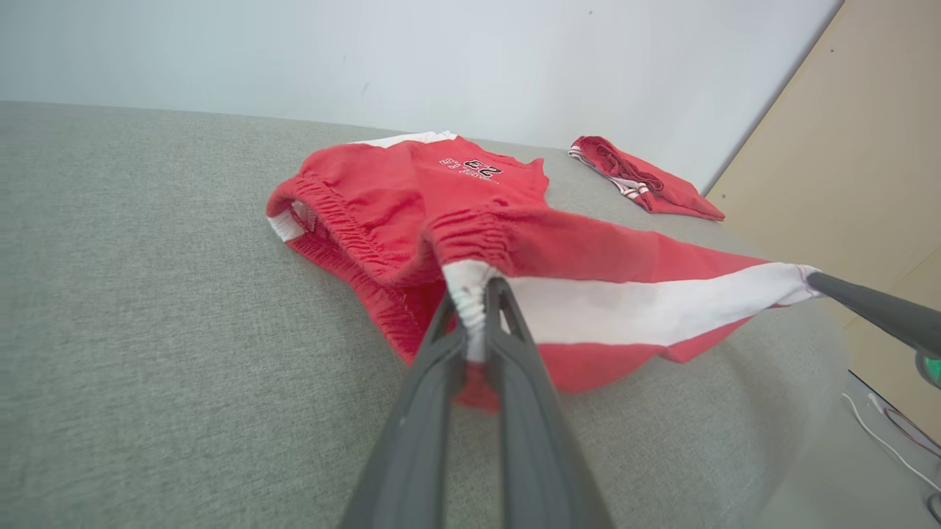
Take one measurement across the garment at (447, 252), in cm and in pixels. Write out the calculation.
Real size ≈ 28.3 cm
Edge pixels: (269, 201), (728, 334)
Size in the image = √((728 - 269)² + (334 - 201)²) = 478 px
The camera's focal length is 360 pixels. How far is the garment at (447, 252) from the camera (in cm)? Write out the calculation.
Distance = focal length × real size / size in the image = 360 × 28.3 / 478 = 21.3 cm
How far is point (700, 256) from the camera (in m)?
0.24
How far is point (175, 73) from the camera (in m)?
0.42
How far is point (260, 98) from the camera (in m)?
0.48
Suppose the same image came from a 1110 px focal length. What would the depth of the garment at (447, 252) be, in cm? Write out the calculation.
Distance = focal length × real size / size in the image = 1110 × 28.3 / 478 = 65.7 cm
